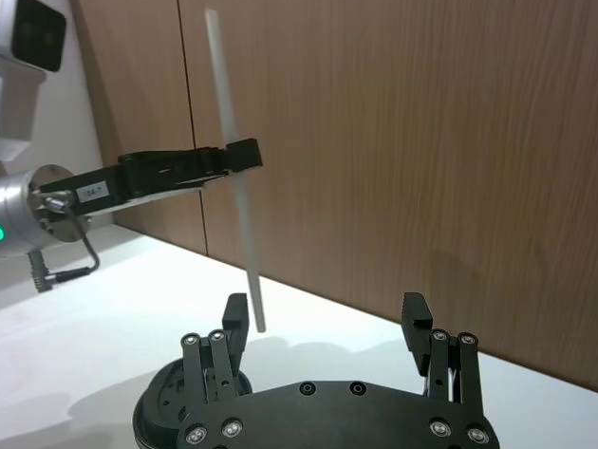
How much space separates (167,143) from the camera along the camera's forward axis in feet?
2.449

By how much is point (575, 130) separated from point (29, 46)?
0.448 metres

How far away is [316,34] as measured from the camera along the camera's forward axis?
47.6 cm

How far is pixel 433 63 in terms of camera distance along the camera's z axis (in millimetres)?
401

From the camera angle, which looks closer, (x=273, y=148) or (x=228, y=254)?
(x=273, y=148)

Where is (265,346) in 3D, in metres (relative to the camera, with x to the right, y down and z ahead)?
(-0.045, 0.162, 0.494)

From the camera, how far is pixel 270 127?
56.9 cm

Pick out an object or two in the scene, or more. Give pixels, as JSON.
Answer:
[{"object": "straw", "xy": [233, 177]}]

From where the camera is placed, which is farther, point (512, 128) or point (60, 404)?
point (60, 404)

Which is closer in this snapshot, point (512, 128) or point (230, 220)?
point (512, 128)

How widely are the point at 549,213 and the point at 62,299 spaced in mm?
716

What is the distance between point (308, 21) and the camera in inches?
18.77

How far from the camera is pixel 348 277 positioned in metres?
0.567

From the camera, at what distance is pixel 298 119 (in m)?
0.532

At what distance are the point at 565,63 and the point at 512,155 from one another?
0.301 ft

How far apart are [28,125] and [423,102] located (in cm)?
37.7

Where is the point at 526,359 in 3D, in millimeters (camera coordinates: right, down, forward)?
(273, 162, 442)

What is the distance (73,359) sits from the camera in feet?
1.588
